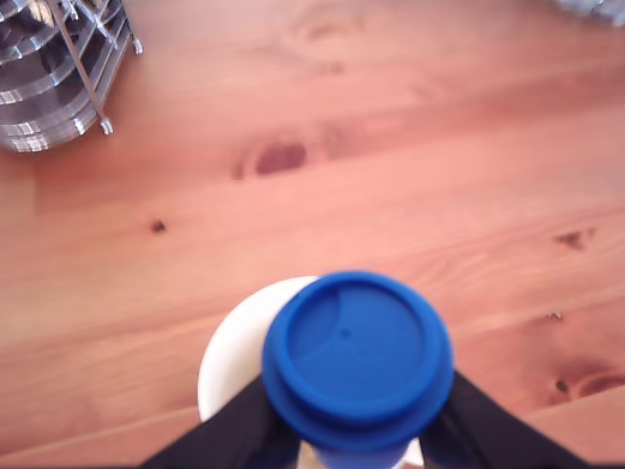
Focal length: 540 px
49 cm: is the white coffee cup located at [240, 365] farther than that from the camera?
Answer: no
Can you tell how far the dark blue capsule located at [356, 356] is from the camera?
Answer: roughly 9 cm
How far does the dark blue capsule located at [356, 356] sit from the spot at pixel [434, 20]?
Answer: roughly 43 cm
